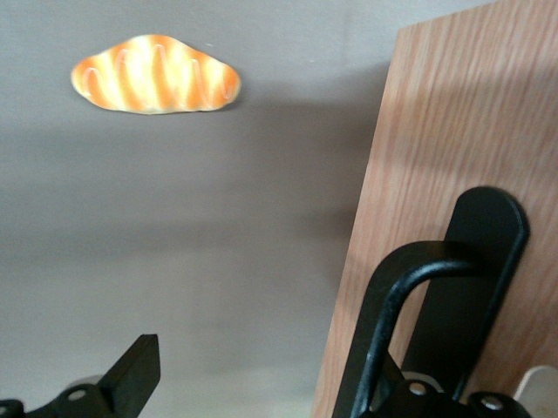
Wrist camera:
Question: How far off are the gripper fingertips from the black handle at [382, 300]?
1) 14.2 centimetres
2) 63.1 centimetres
3) 29.9 centimetres
4) 6.8 centimetres
Answer: 4) 6.8 centimetres

